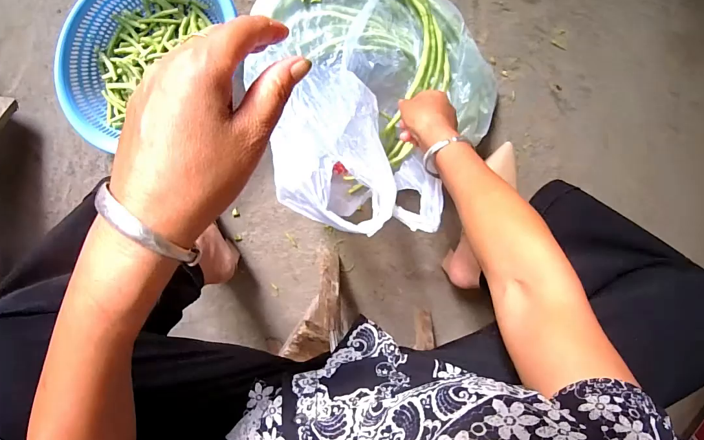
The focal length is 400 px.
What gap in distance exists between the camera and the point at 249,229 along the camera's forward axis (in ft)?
2.04

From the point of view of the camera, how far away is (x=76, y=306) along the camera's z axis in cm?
14.2

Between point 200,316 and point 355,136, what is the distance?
43.5 centimetres

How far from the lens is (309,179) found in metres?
0.42

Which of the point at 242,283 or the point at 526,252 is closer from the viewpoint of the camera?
the point at 526,252

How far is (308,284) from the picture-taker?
0.66 m

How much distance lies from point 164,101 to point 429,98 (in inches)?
14.31

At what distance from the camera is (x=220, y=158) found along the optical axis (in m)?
0.15

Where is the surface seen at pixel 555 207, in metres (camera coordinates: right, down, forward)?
(0.255, -0.022, 0.456)

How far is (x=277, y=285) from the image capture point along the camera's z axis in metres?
0.66

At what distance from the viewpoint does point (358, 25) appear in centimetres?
48.2

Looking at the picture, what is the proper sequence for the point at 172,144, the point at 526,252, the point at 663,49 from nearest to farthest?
the point at 172,144
the point at 526,252
the point at 663,49

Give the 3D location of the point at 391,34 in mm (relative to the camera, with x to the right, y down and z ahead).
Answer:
(52, -254, 498)

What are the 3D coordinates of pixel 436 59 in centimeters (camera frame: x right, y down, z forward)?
(11.4, -22.4, 51.2)

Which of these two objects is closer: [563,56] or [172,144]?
[172,144]

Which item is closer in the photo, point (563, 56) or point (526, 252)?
point (526, 252)

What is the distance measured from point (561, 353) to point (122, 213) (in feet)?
0.84

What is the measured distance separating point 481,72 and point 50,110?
68.5 centimetres

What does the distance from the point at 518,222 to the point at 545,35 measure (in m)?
0.46

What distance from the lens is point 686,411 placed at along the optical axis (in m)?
1.01

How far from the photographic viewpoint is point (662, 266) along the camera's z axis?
29.7 centimetres

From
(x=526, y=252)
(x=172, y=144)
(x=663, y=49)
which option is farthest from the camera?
(x=663, y=49)

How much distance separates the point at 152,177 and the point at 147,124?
0.02 meters
